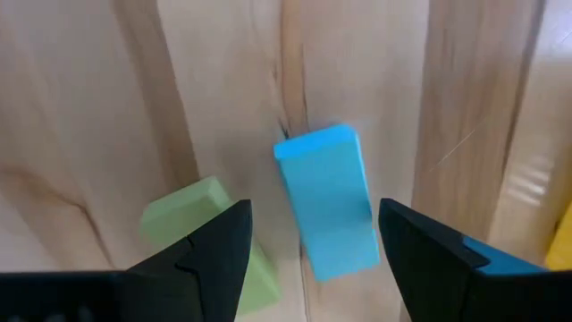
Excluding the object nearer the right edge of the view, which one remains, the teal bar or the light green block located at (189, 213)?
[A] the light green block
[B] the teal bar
[A]
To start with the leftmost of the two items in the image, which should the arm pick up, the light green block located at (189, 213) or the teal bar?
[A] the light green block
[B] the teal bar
[A]
